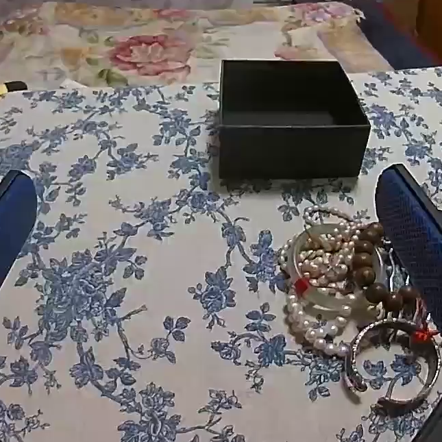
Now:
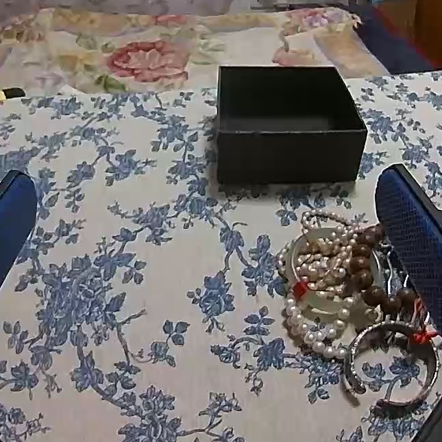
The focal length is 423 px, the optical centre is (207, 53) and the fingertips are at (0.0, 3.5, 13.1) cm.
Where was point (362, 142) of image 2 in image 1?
[365, 137]
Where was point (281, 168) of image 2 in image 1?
[284, 163]
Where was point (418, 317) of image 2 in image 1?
[420, 315]
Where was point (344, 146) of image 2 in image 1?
[347, 141]
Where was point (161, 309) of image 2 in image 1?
[162, 304]
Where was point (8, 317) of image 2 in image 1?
[8, 312]
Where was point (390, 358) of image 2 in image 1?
[391, 356]
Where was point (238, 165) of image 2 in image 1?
[240, 160]
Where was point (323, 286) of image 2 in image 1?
[325, 283]
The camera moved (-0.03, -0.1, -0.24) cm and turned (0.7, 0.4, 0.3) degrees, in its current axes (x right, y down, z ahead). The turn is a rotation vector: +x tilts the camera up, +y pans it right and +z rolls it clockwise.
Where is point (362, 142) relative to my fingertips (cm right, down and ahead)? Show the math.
Match in image 1: (365, 137)
Lens distortion: too large to triangulate
Depth ≈ 33.8 cm
Right of the camera ≈ 13.2 cm
Down from the camera ≈ 7.6 cm
From the fingertips = (right, down, depth) − fingertips = (13.2, 7.6, 33.8) − (0.0, 3.5, 13.1) = (13.2, 4.1, 20.7) cm
Would closing now pinch that exact spot? no
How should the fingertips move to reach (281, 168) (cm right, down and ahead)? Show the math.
Match in image 1: (284, 163)
Lens distortion: small
Corrected for the turn = (284, 163) rotated by (-0.7, -0.4, -0.3) degrees = (282, 168)
Shift in x = 282 − 281 = 1 px, too small to triangulate
Depth ≈ 35.2 cm
Right of the camera ≈ 6.4 cm
Down from the camera ≈ 10.0 cm
From the fingertips = (right, down, depth) − fingertips = (6.4, 10.0, 35.2) − (0.0, 3.5, 13.1) = (6.4, 6.5, 22.1) cm
Would closing now pinch that exact spot? no
